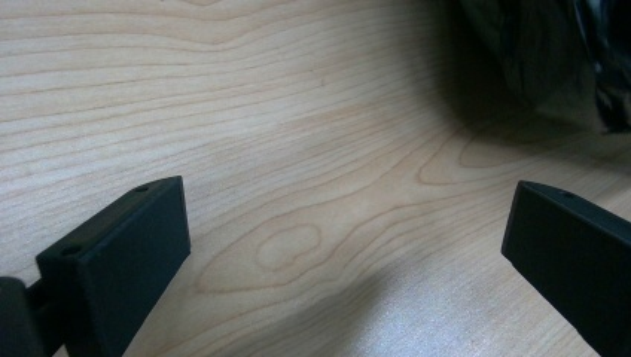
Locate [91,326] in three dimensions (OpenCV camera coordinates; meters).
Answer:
(-0.038, 0.025, 0.054)

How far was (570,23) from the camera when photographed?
0.349 ft

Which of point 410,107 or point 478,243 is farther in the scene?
point 410,107

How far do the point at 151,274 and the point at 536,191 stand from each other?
92mm

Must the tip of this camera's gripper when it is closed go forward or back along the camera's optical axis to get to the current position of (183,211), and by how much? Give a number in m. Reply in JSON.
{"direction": "back", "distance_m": 0.029}

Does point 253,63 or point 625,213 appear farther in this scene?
point 625,213

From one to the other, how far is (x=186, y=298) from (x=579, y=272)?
9.9 centimetres

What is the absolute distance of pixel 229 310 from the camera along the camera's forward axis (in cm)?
9.7

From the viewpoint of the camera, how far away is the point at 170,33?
137mm

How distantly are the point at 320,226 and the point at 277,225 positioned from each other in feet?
0.052

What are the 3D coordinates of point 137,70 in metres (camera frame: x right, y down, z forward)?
(-0.069, -0.042, 0.124)

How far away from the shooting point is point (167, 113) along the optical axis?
0.393 feet

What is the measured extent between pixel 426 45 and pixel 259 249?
157 mm

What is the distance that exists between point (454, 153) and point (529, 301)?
7.0 cm

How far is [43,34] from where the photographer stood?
0.119m

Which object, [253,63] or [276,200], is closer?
[276,200]

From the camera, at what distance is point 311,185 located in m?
0.125

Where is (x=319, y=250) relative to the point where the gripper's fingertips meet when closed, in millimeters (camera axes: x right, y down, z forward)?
(-9, 19, 1)

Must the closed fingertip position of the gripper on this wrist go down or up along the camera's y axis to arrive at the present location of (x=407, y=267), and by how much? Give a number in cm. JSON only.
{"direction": "down", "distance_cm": 2.7}

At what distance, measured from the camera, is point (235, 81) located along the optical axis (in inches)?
5.37

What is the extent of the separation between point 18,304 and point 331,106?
12.3 centimetres

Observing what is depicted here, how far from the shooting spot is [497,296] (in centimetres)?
12.6

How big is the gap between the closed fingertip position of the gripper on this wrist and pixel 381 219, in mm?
23

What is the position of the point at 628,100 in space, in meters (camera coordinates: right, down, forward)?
(0.102, -0.025, 0.104)

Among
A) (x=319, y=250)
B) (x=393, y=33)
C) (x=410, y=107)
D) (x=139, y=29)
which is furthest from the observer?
(x=393, y=33)

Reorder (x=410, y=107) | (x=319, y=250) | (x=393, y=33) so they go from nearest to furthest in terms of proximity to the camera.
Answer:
1. (x=319, y=250)
2. (x=410, y=107)
3. (x=393, y=33)

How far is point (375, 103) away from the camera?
155mm
